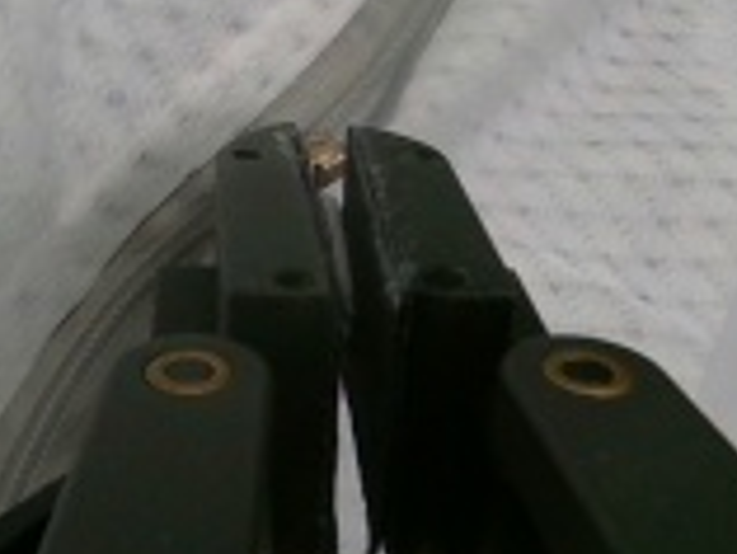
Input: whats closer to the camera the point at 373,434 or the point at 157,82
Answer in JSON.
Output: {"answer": "point at 373,434"}
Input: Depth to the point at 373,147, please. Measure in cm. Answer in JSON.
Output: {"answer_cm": 10.9}
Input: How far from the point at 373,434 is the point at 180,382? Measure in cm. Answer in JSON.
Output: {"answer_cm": 2.1}
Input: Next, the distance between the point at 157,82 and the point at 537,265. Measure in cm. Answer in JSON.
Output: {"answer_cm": 6.7}
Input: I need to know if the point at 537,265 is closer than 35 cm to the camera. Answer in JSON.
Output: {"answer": true}
